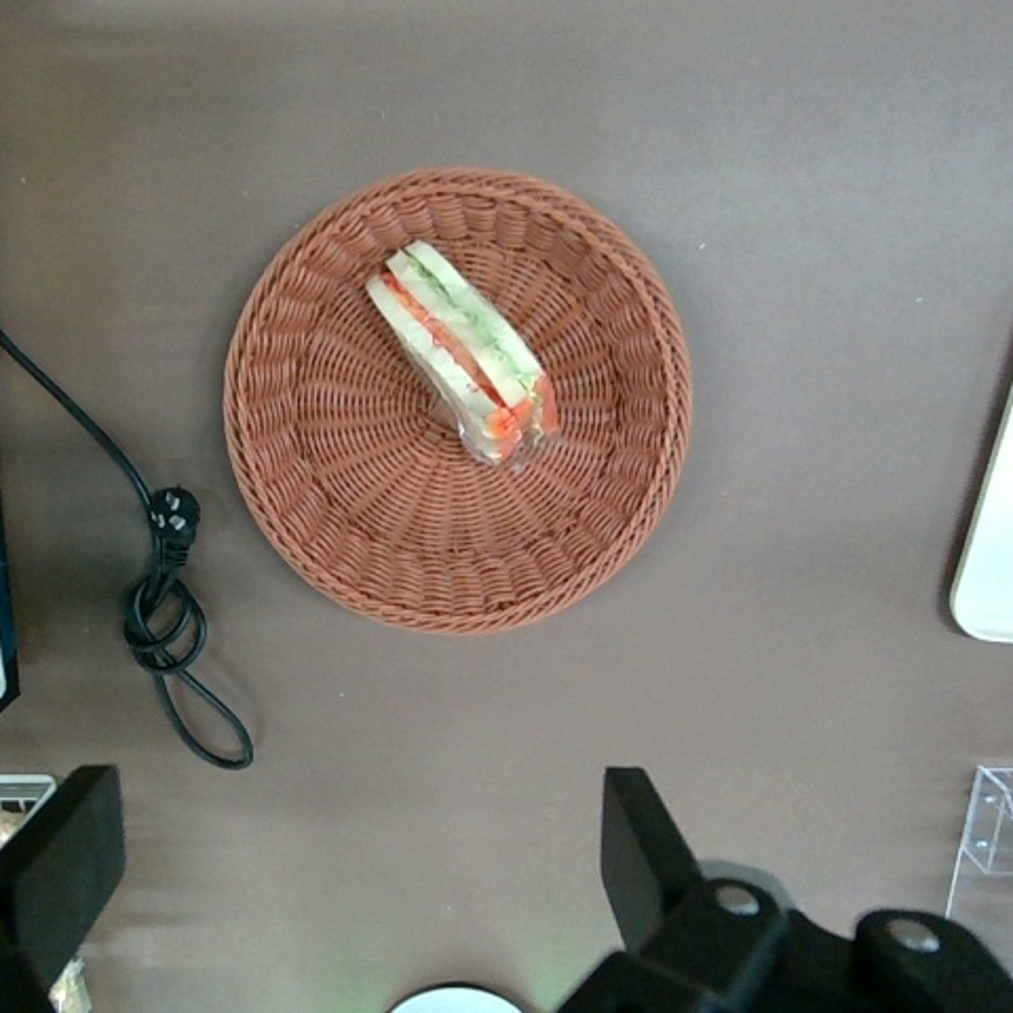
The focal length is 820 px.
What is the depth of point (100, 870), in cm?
14.0
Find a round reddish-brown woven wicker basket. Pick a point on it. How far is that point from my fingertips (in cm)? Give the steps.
Where the fingertips would meet: pixel (369, 780), depth ≈ 16.3 cm
Round reddish-brown woven wicker basket: pixel (421, 537), depth ≈ 57.6 cm
Forward = object depth - fingertip depth = 57.6 - 16.3 = 41.3 cm
Right of the fingertips ≈ 0.6 cm
Down from the fingertips ≈ -3.9 cm
Total distance = √(forward² + right² + down²) = √(41.3² + 0.6² + (-3.9)²) = 41.5 cm
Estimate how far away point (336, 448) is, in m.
0.561
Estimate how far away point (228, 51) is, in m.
0.510
